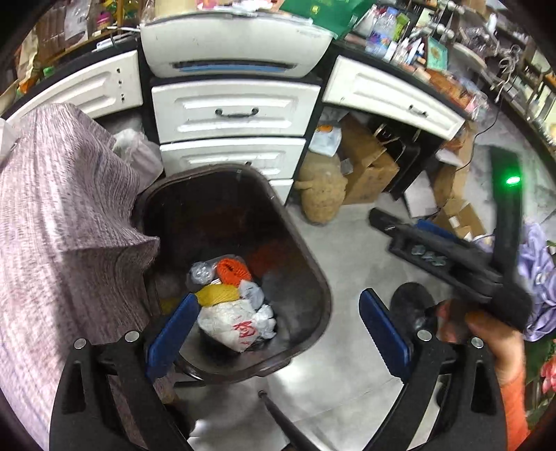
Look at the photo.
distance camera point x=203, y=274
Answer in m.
~0.491 m
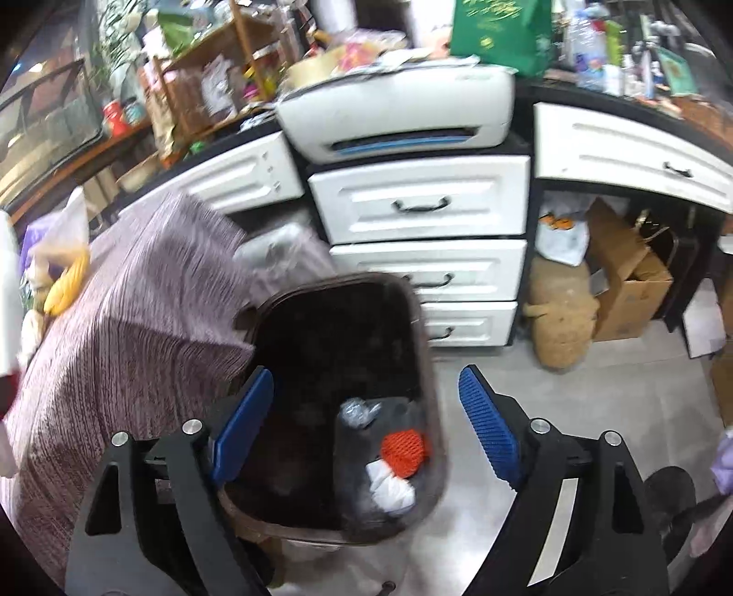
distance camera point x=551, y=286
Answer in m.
~0.638 m
